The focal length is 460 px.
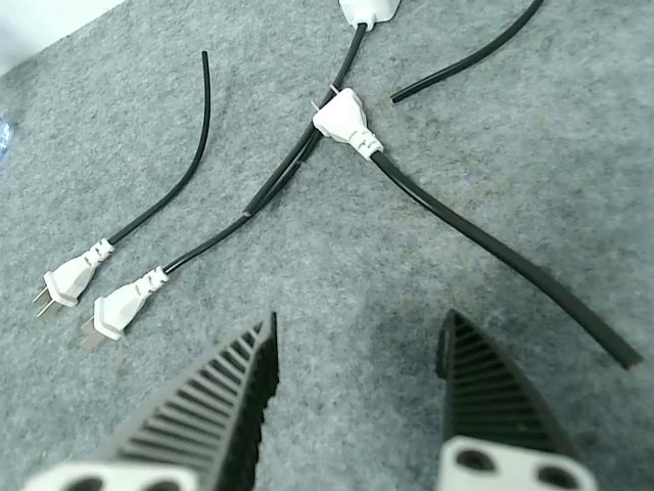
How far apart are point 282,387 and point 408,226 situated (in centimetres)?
8.2

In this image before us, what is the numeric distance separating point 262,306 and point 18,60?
35.5cm

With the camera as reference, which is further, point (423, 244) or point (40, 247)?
point (40, 247)

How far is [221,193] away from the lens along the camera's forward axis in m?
0.241

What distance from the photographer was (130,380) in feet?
0.689

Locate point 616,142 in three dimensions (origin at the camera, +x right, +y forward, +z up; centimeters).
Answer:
(11.0, 17.5, 3.9)

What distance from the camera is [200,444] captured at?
81mm

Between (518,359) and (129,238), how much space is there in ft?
0.659

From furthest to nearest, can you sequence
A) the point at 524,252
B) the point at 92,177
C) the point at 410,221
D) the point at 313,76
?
the point at 92,177
the point at 313,76
the point at 410,221
the point at 524,252

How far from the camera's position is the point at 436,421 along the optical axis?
6.19 inches

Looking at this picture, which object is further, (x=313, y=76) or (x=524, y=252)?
(x=313, y=76)

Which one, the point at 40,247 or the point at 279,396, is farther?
the point at 40,247

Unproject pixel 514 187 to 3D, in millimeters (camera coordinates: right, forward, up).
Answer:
(74, 182, 23)

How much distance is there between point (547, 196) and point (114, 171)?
0.782 ft

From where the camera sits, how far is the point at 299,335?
0.189 m

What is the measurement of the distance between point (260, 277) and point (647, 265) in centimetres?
14.7

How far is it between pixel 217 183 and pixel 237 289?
66mm

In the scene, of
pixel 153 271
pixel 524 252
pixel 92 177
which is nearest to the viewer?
pixel 524 252

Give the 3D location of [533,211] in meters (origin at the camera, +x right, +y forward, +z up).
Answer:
(0.079, 0.175, 0.014)

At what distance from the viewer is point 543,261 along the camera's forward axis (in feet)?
0.547

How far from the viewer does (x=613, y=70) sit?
188mm

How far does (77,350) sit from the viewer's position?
0.229 metres

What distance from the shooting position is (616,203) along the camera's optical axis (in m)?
0.166
